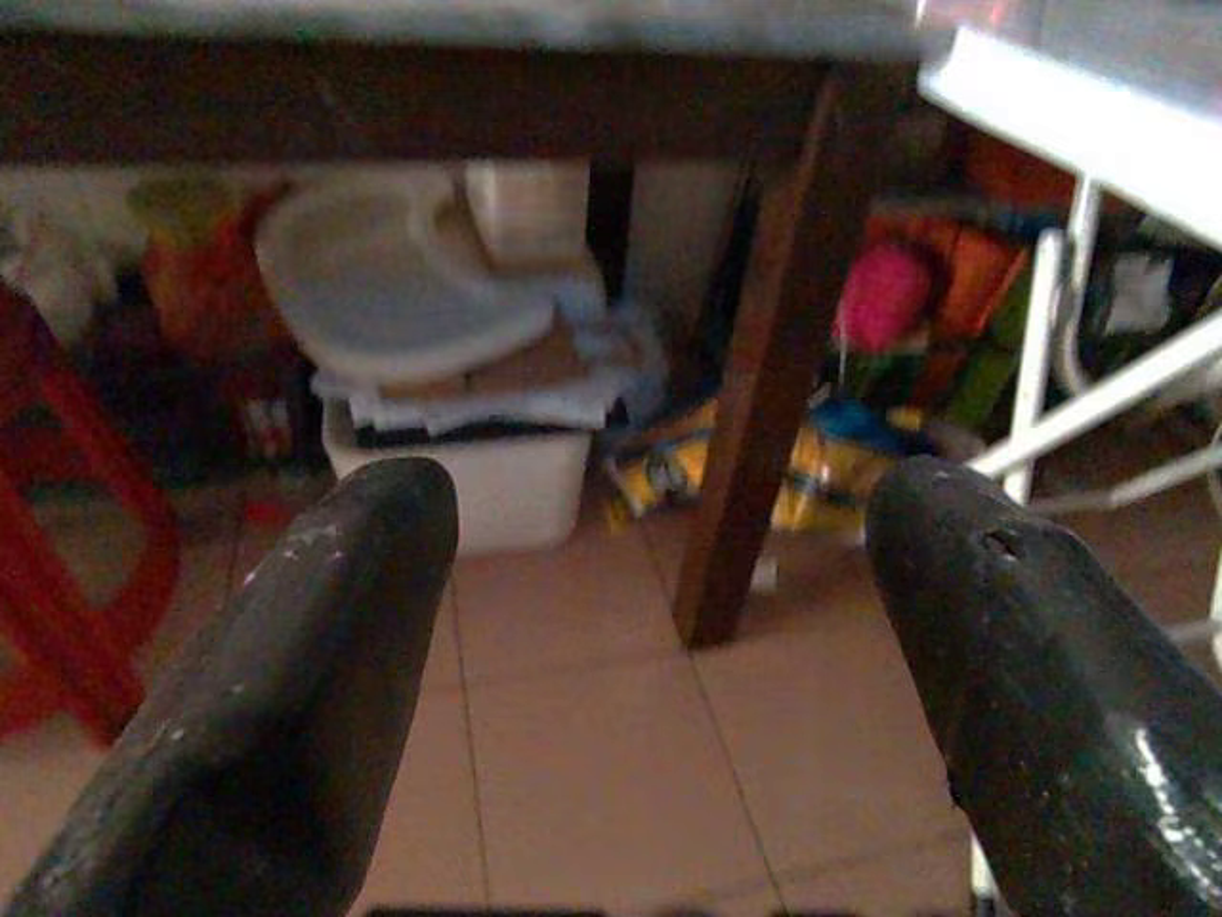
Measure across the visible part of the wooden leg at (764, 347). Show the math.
True size ~ 7.3 cm
Opposite edges: (733, 337), (817, 364)
Size in the image = sqrt((817 - 733)**2 + (364 - 337)**2) = 88 px
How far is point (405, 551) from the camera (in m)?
0.081
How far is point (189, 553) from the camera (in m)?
1.002
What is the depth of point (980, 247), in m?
0.924
